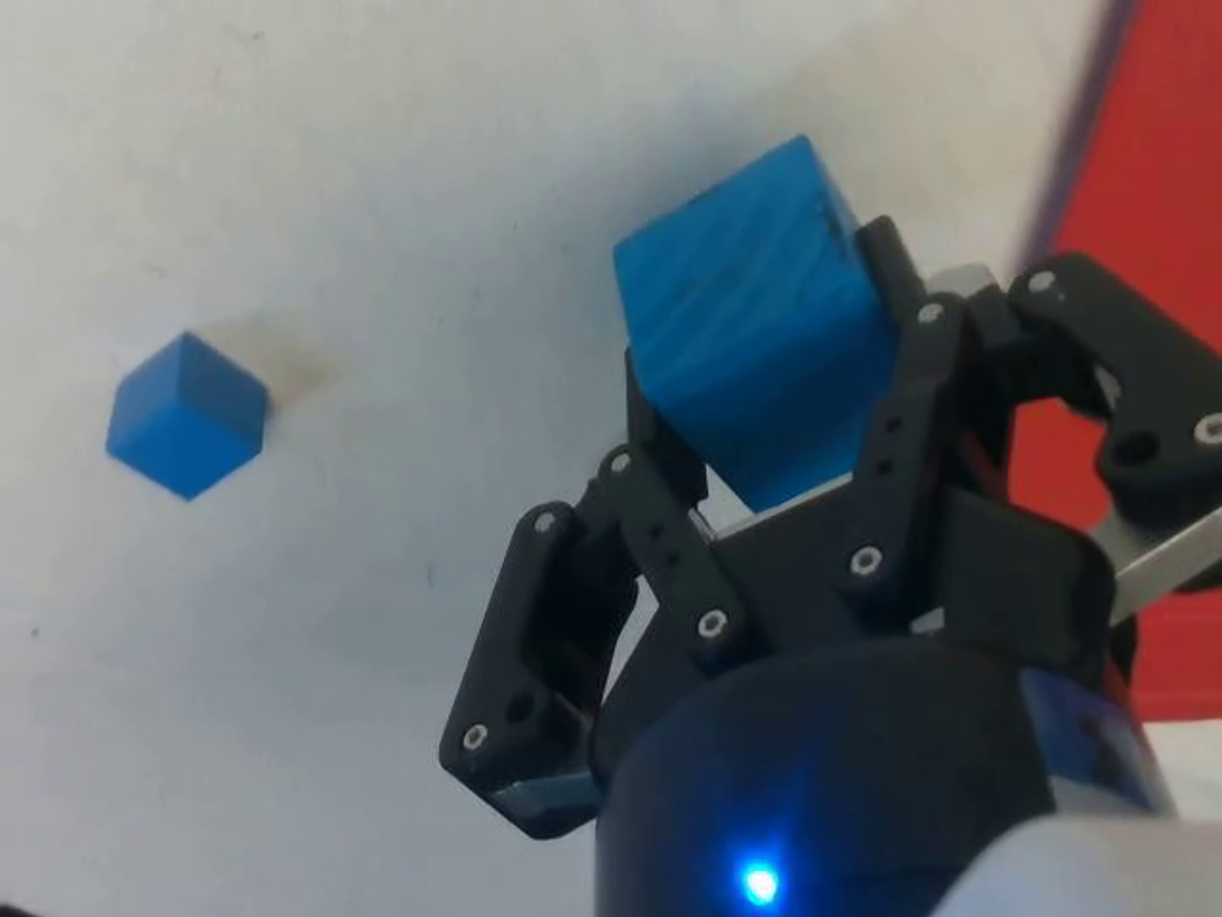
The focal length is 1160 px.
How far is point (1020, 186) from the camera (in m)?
0.32
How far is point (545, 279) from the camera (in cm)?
32.2
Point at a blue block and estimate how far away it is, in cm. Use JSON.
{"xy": [188, 415], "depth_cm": 30.5}
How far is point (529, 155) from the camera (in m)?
0.29
